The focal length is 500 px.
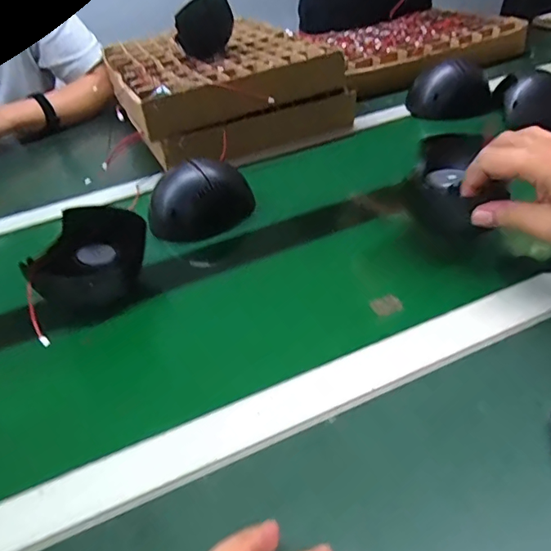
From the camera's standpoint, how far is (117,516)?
0.31m

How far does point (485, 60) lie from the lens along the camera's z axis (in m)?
0.98

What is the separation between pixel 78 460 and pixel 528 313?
0.43 m

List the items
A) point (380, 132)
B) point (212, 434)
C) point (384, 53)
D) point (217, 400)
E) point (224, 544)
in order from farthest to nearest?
1. point (384, 53)
2. point (380, 132)
3. point (217, 400)
4. point (212, 434)
5. point (224, 544)

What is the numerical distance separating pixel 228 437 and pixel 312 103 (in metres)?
0.55

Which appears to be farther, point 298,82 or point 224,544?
point 298,82

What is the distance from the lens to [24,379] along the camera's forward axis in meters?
0.48

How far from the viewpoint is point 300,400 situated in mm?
367

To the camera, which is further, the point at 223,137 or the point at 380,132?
the point at 380,132

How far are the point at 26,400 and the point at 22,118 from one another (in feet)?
1.93

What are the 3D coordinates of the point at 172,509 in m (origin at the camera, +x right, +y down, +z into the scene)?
(-0.065, 0.147, 0.316)

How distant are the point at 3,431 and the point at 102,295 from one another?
0.15 m

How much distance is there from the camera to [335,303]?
58.1 cm

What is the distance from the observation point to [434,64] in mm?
789

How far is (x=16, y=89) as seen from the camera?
97.1 cm

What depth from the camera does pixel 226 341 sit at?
577 mm

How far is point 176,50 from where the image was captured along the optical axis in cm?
86.2

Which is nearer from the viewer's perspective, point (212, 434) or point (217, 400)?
point (212, 434)

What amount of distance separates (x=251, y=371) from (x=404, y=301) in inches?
7.46

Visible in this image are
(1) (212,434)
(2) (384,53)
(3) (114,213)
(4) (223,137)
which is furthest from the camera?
(2) (384,53)

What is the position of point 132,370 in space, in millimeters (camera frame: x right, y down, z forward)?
(-154, 102, 540)

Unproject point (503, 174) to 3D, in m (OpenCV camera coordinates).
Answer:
(0.171, -0.076, 0.379)

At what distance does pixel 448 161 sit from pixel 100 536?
430 millimetres
